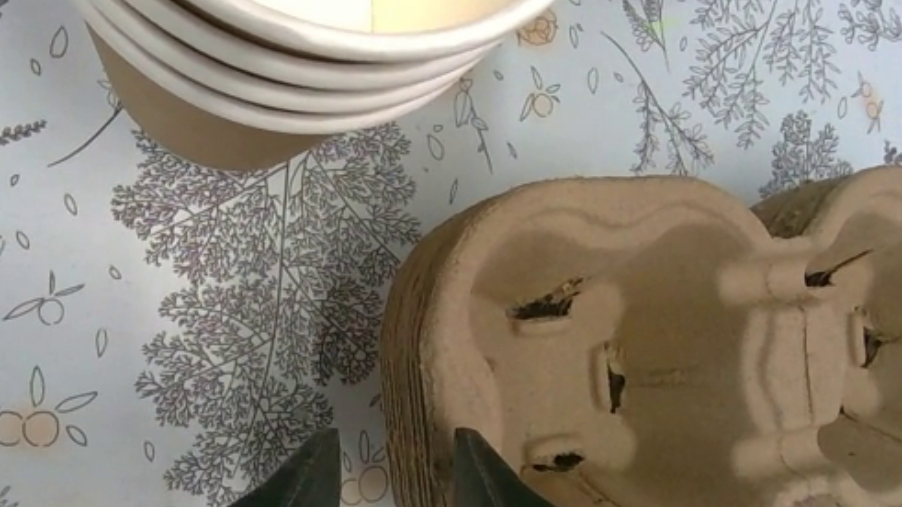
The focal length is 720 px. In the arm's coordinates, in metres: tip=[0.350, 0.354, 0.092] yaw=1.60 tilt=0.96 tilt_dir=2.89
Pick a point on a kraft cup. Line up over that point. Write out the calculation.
Kraft cup: pixel (443, 0)
Spot straight below the gripper: (307, 425)
Error right in the picture: about 0.006 m
Error up in the picture: about 0.089 m
Picture right, in the arm's axes = (cos(yaw), sin(yaw)) = (cos(1.60), sin(1.60)) = (-0.029, 1.000)
Picture up, in the arm's axes = (-sin(yaw), cos(yaw)) = (-1.000, -0.029)
Move = error right * picture right + error up * picture up = 0.006 * (-0.029, 1.000) + 0.089 * (-1.000, -0.029) = (-0.089, 0.003) m
Target = tip + move = (0.350, 0.354) + (-0.089, 0.003) = (0.261, 0.357) m
Distance to move = sqrt((-0.089)^2 + 0.003^2) = 0.089 m
Lined up to begin with (within 0.02 m)? 0.089 >= 0.02, so no
